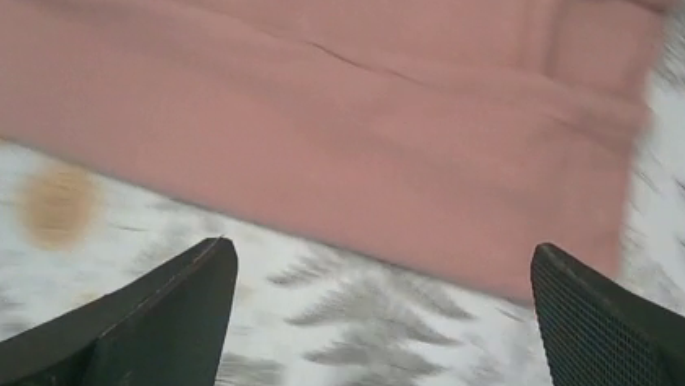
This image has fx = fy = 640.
Is the pink cloth at pixel [344, 13] located at the right of the gripper, in this picture? True or false?
Answer:
false
Along the viewing direction, how far away is the pink cloth at pixel [344, 13]?
Answer:
It's 310 millimetres away.
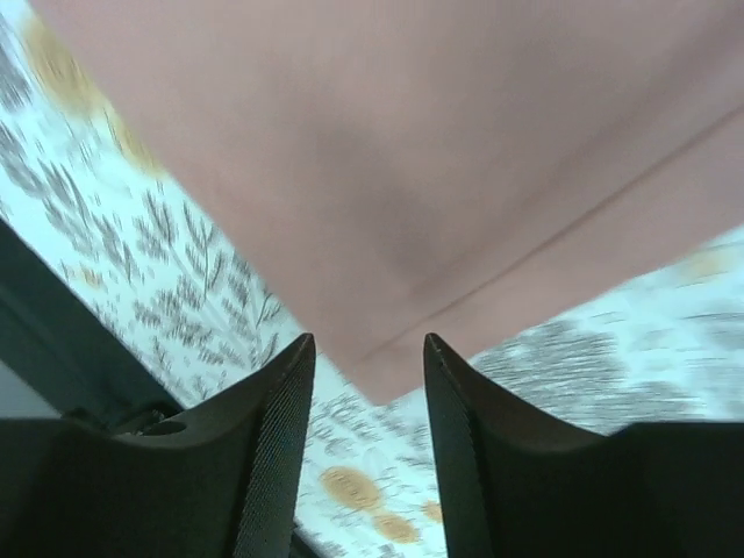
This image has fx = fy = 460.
Is the pink cloth at pixel [453, 169] located at the right of the gripper, in this picture? True or false?
Answer:
true
Along the viewing direction, how far away is the pink cloth at pixel [453, 169]?
Answer:
It's 163 millimetres away.
